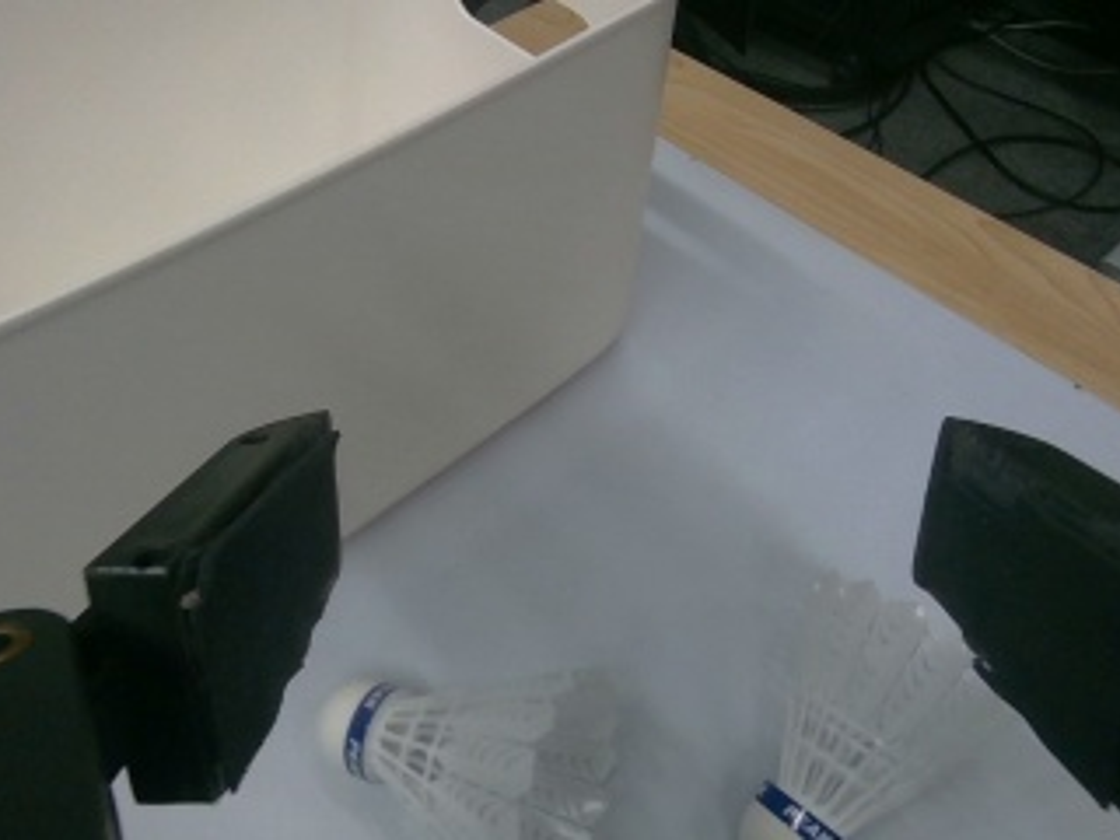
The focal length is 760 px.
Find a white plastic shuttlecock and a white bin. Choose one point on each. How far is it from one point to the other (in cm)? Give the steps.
White plastic shuttlecock: at (495, 757), depth: about 17.4 cm
White bin: at (162, 176), depth: about 30.7 cm
Offset across the image: about 22.8 cm
Depth offset = 30.7 - 17.4 = 13.3 cm
Total distance = sqrt(offset across the image^2 + depth offset^2) = sqrt(22.8^2 + 13.3^2) = 26.4 cm
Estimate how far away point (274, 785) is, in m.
0.218
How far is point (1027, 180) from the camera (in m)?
1.333
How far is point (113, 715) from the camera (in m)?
0.066
